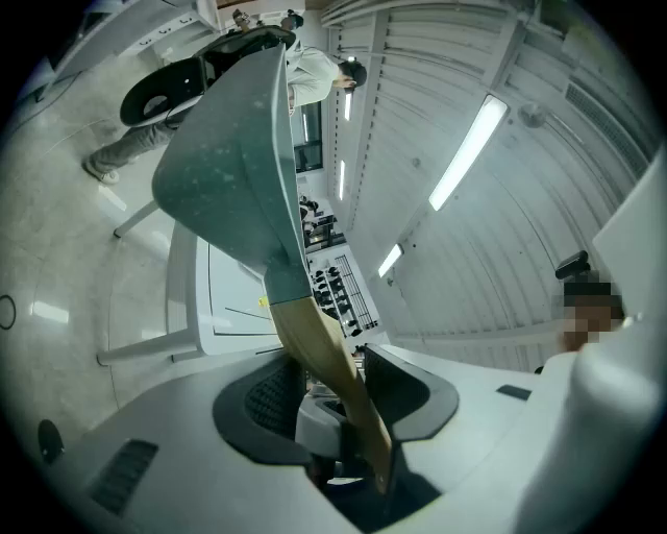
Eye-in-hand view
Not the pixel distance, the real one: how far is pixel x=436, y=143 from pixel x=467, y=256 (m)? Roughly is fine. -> Approximately 1.61 meters.
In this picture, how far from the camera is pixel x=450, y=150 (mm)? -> I'd estimate 1443 millimeters.
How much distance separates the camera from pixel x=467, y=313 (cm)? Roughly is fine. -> 190 centimeters from the camera.
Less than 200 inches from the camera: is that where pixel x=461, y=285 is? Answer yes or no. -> yes
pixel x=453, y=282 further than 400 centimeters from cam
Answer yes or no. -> no
